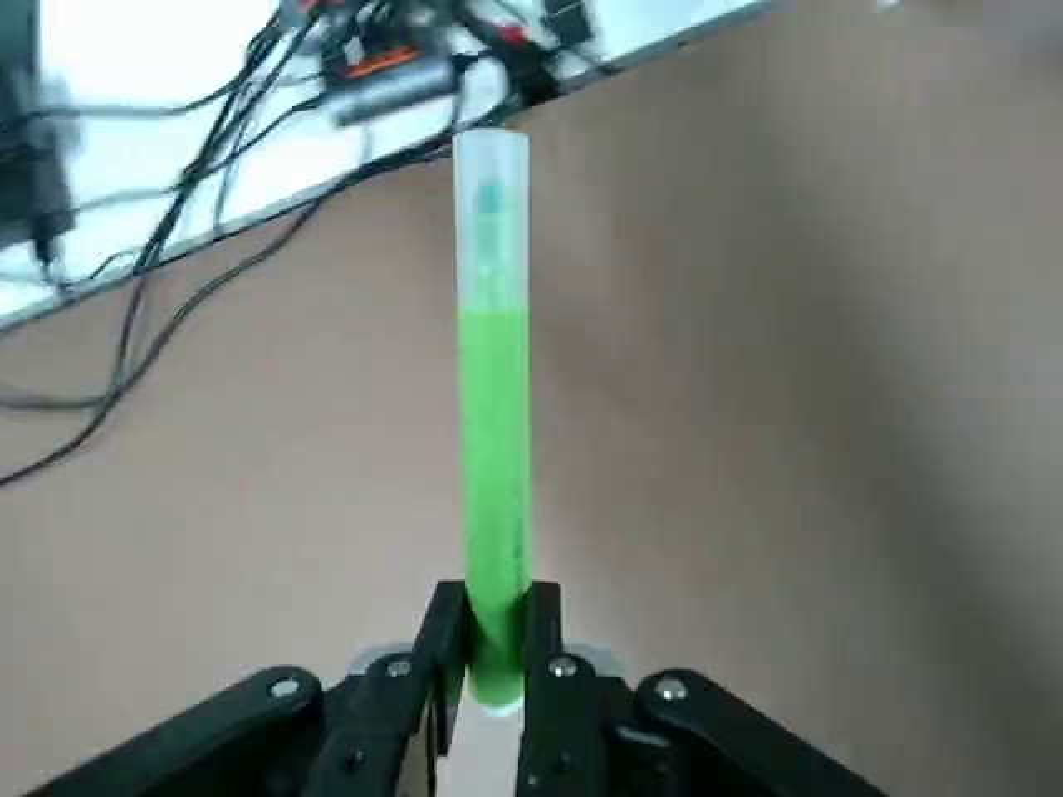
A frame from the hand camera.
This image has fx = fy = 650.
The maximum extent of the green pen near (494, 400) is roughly 4.9 inches.
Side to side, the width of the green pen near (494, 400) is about 0.6 inches.
